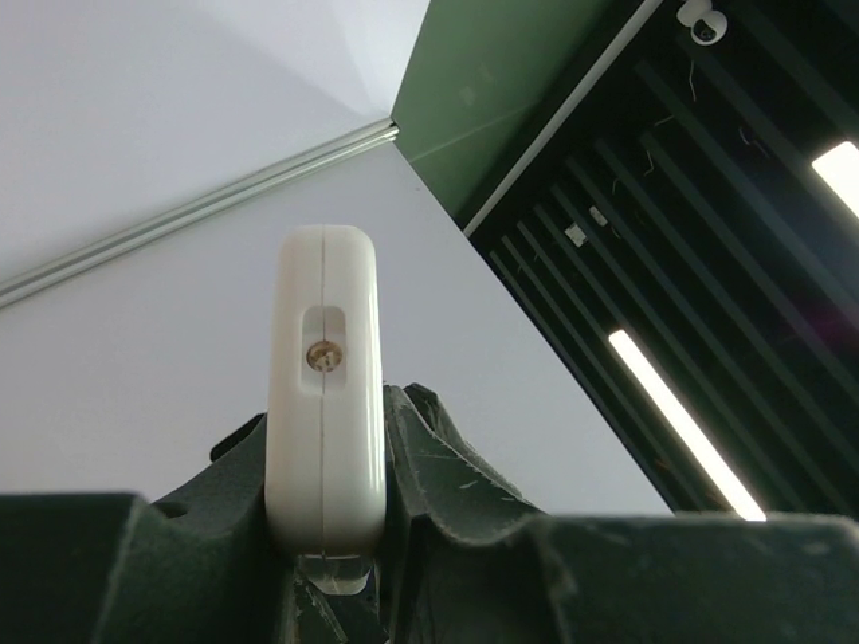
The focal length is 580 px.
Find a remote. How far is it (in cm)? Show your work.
Location: (328, 336)
Edge pixels: (325, 226), (325, 556)
Size in pixels = 556 - 226 = 330 px
True size ≈ 5.3 cm
Distance from the camera = focal length × true size / size in pixels = 580 × 5.3 / 330 = 9.3 cm
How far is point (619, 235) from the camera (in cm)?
226.8
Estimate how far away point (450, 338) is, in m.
1.000
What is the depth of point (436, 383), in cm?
96.5
